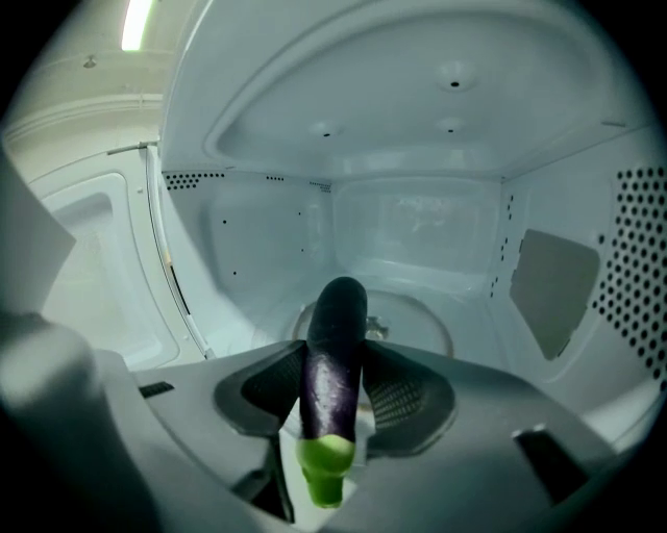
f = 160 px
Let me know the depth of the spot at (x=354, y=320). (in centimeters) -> 10.4
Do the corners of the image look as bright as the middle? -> No, the corners are dark, while the middle is much brighter.
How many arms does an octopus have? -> An octopus has eight arms.
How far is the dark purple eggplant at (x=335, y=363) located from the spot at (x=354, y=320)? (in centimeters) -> 3.2
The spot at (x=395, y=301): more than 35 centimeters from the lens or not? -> no
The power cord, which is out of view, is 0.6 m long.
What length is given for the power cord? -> 0.6 m
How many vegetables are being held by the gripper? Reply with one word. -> One
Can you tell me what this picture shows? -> A gripper holds a dark purple eggplant with a green end in front of the open, white interior of a microwave.
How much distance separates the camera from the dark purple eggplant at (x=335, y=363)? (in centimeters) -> 8.4
